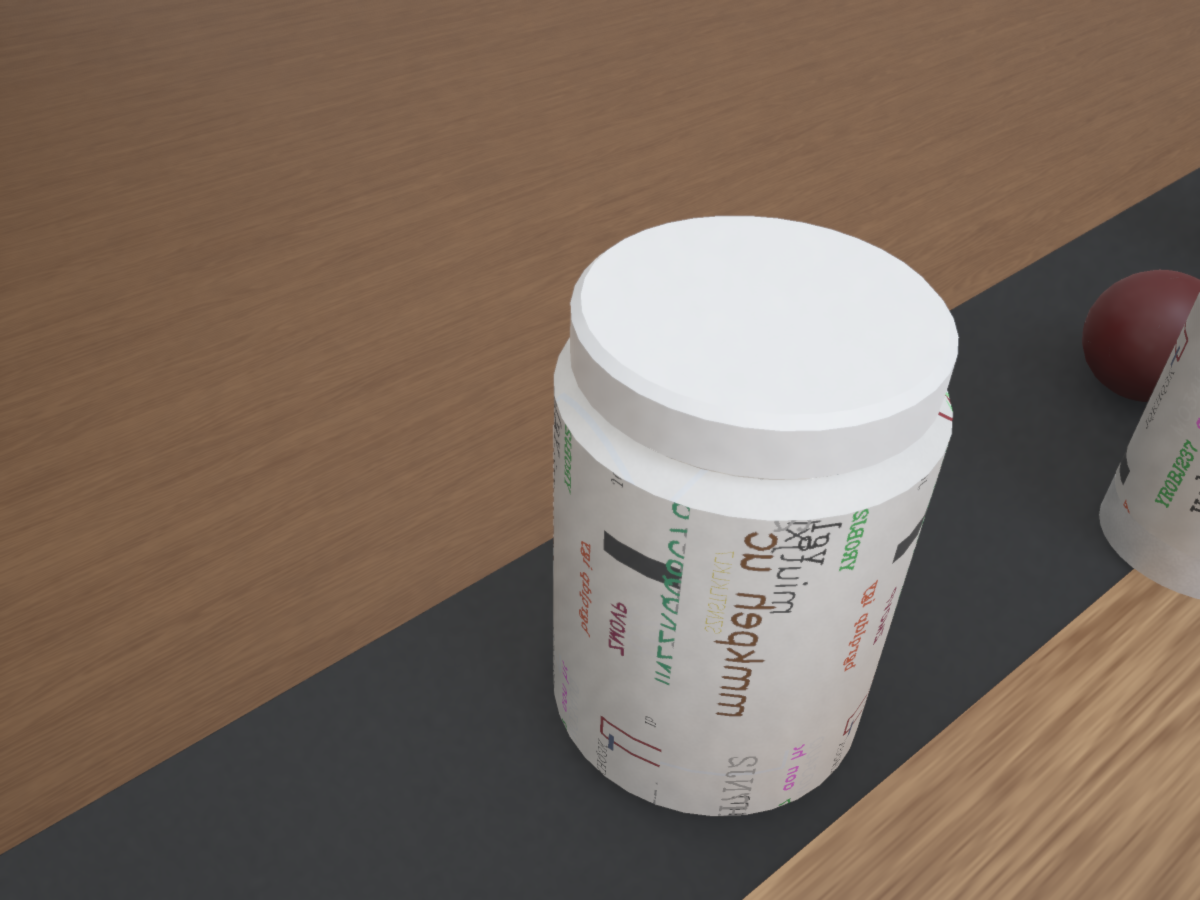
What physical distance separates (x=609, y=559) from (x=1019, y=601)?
164 mm

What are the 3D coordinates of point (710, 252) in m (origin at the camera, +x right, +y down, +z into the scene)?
(0.023, -0.042, 0.219)

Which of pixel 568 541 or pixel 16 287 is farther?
pixel 16 287

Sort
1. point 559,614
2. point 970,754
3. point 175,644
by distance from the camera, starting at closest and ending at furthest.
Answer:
point 559,614, point 970,754, point 175,644

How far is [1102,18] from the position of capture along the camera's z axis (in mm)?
2712

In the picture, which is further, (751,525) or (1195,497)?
(1195,497)

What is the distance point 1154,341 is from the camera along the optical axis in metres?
0.362

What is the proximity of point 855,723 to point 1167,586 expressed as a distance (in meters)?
0.130

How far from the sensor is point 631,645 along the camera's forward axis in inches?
8.65

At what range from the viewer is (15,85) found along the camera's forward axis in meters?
2.151

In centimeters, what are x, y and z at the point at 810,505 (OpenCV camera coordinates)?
(3.8, 1.0, 18.7)

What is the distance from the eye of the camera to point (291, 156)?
6.337 feet

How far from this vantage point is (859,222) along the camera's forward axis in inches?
70.79

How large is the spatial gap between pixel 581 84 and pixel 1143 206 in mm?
1881

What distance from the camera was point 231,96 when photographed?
2.141 m

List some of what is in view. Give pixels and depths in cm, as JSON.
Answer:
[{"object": "ball", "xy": [1137, 330], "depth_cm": 36.5}]

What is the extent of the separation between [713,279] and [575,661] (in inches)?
3.73

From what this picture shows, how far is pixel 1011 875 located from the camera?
0.803ft
